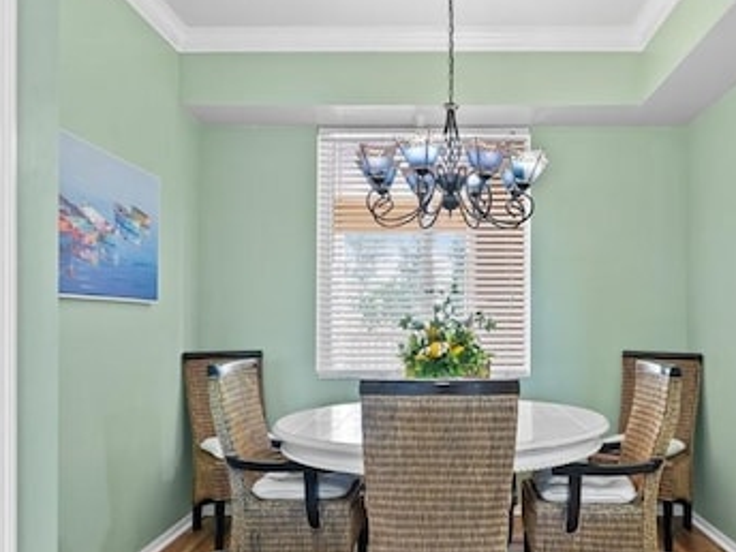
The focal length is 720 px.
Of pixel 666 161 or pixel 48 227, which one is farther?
pixel 666 161

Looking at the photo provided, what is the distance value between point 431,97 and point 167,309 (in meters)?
1.79

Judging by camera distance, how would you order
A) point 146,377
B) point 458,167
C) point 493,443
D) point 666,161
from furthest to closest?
point 666,161
point 146,377
point 458,167
point 493,443

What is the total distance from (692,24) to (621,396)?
2068 millimetres

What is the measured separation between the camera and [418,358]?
9.44 feet

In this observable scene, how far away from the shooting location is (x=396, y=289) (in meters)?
4.34

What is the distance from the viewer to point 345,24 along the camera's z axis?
12.6 feet

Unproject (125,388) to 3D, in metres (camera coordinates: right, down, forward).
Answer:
(-1.07, 0.51, 3.32)

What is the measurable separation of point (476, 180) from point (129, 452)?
6.48 feet

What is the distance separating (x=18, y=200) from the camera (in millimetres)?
1271

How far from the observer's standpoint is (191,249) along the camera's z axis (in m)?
4.31

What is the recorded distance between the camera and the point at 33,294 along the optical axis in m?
1.30

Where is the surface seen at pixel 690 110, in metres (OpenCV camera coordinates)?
(1.81, -0.93, 3.90)

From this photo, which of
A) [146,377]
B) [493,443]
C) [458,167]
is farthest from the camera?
[146,377]

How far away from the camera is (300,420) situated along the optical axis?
292cm

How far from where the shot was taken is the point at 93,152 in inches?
119

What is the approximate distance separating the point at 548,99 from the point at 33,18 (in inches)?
120

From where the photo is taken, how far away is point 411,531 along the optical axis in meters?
1.94

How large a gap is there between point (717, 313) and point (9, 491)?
348cm

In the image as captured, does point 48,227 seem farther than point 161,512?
No

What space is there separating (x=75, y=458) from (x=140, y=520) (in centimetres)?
72

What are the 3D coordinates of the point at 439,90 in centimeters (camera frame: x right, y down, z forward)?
(40, -99, 391)
